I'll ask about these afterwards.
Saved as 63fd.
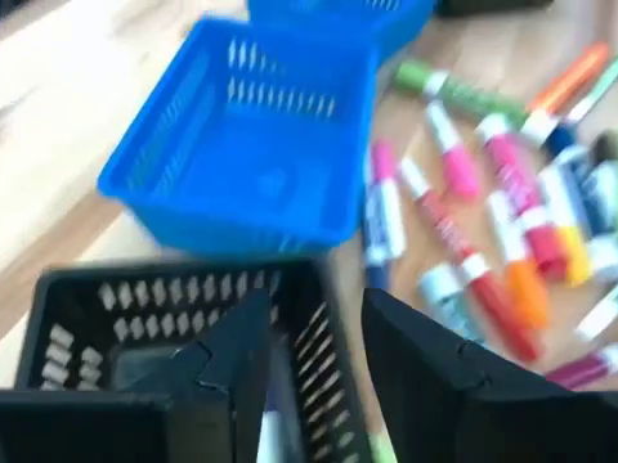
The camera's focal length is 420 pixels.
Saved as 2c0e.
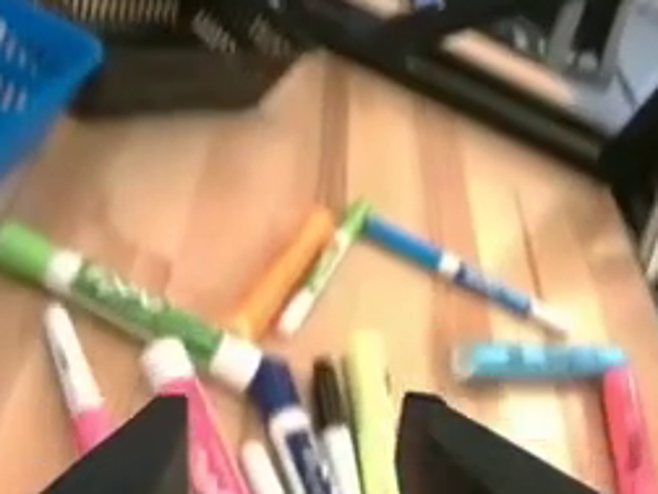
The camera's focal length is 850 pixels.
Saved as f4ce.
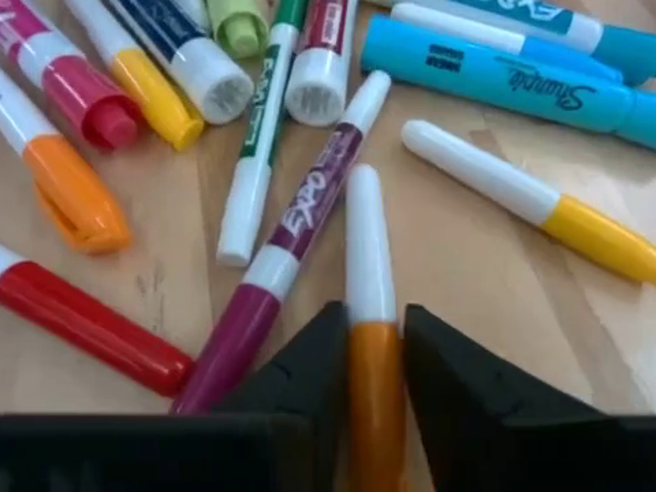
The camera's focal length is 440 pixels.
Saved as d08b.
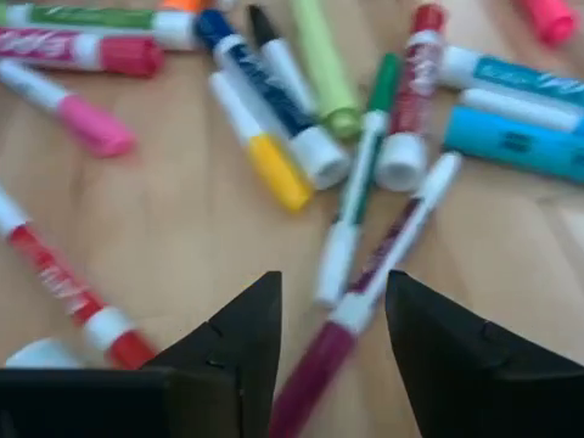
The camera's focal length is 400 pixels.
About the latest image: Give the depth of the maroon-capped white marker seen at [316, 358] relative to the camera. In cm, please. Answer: It's 12.0 cm away.
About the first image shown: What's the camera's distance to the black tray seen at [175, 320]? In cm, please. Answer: 18.2 cm.
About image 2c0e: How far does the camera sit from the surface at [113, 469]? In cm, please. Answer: It's 7.9 cm away.
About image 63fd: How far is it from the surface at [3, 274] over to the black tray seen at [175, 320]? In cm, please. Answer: It comes to 10.4 cm.
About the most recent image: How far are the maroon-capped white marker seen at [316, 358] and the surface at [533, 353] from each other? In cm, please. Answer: About 6.9 cm.
